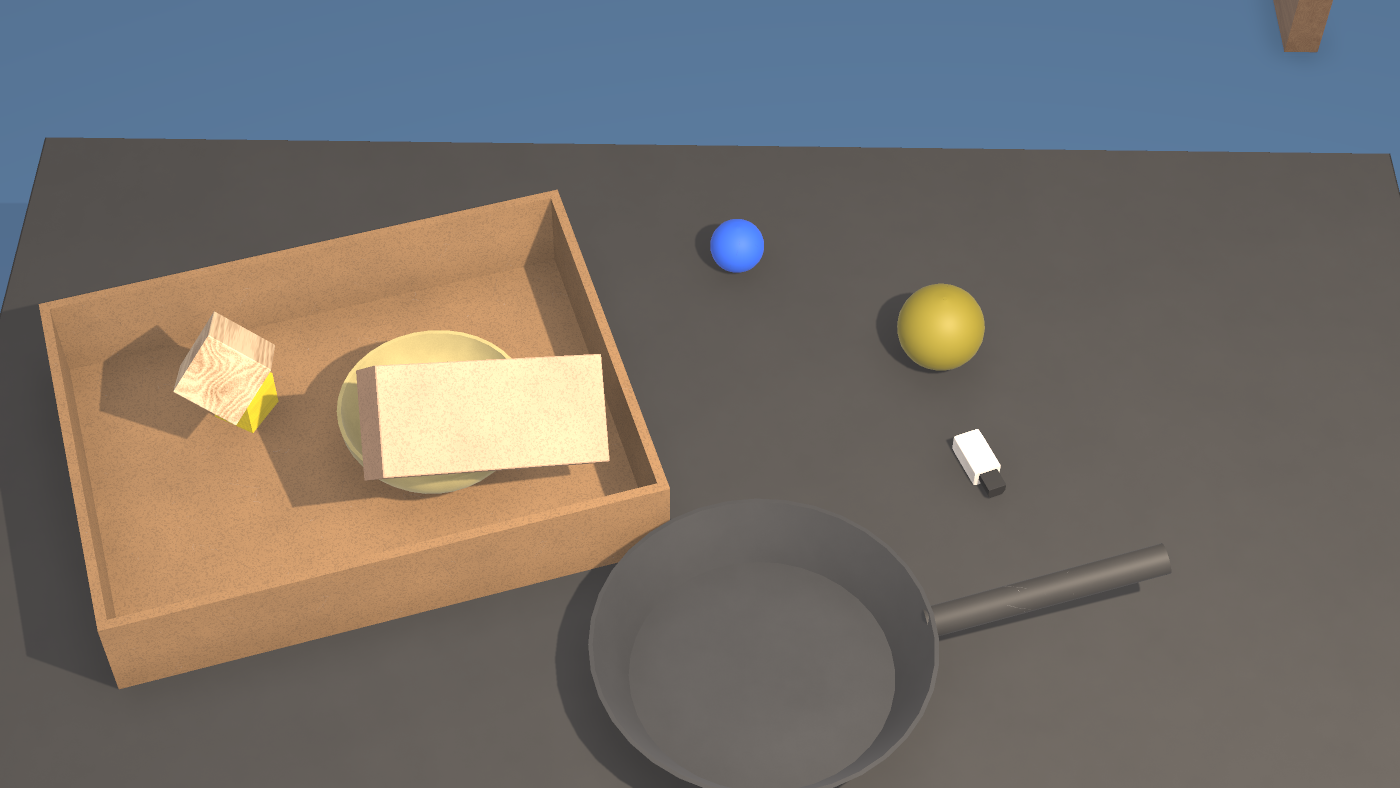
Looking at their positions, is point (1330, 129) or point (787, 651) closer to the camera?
point (787, 651)

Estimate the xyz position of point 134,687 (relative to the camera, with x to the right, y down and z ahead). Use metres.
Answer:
(-0.393, 0.204, 1.600)

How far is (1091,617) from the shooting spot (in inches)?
64.67

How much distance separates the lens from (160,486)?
5.584 feet

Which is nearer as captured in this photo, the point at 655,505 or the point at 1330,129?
the point at 655,505

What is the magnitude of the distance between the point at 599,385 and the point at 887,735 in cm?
32.3

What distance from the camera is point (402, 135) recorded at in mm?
3152

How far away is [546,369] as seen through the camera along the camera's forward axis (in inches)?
64.32

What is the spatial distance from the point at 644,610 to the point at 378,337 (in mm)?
330

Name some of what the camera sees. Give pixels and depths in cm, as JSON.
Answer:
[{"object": "pan", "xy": [788, 642], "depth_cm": 162.2}, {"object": "plug", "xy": [979, 462], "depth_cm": 170.7}]

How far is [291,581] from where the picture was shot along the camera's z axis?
5.136 feet

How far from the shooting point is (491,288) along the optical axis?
1.82 m

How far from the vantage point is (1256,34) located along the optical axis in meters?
3.29

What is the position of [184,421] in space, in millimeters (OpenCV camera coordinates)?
(-389, 21, 1740)

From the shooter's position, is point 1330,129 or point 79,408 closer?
point 79,408

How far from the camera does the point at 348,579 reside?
1582 millimetres

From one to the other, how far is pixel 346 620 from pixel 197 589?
0.12 m

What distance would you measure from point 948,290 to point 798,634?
0.983 feet
